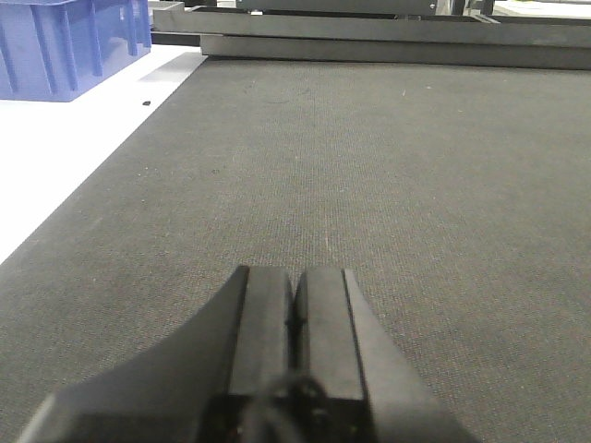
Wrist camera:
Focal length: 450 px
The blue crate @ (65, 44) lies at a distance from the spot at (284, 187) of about 52.5cm.
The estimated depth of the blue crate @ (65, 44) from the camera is 74.5cm.
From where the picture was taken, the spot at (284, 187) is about 44.5cm away.
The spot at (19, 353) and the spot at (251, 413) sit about 24.1cm from each other.
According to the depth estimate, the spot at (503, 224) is 38.9cm from the camera.
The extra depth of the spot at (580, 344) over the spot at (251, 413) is 19.8cm.
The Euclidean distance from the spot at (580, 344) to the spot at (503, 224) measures 13.8cm.
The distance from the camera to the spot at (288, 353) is 8.4cm.
